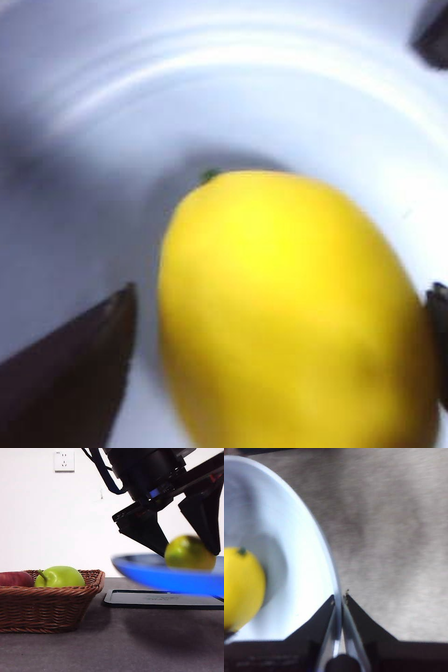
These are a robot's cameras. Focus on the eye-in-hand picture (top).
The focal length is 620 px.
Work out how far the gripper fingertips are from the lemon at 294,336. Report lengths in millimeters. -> 24 mm away.
